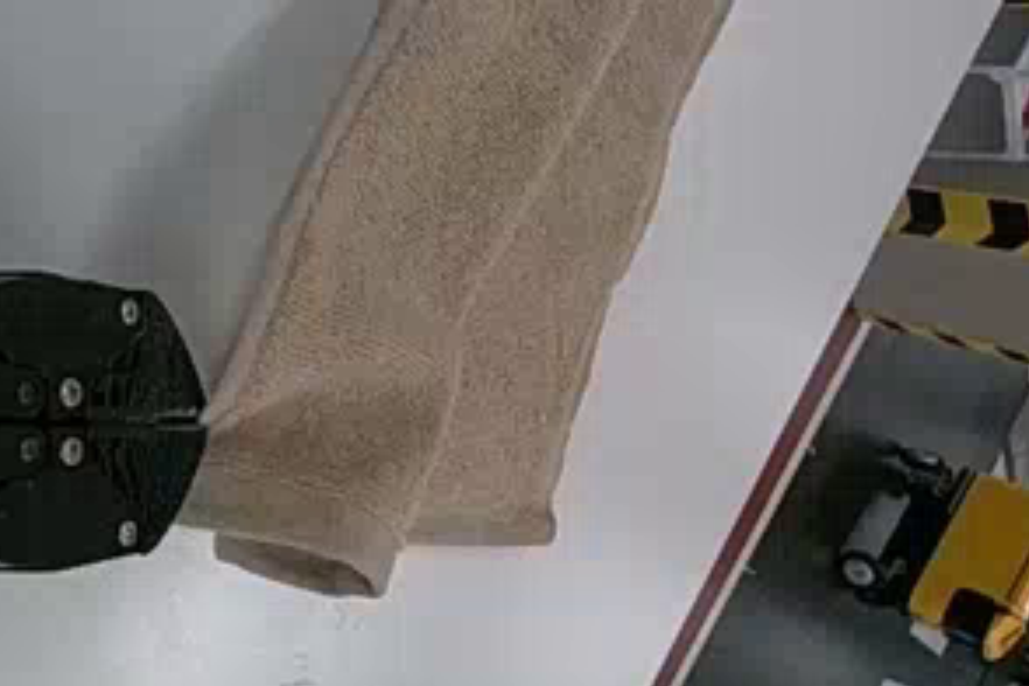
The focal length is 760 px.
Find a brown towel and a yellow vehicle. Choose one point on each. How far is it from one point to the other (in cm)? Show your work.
Brown towel: at (460, 229), depth ≈ 28.6 cm
Yellow vehicle: at (957, 551), depth ≈ 335.2 cm
Gap across the image ≈ 231.2 cm
Depth gap = 335.2 - 28.6 = 306.6 cm
Total distance = √(gap across the image² + depth gap²) = √(231.2² + 306.6²) = 384.0 cm
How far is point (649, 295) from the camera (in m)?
0.383
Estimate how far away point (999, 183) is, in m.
1.829
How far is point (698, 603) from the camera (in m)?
2.739
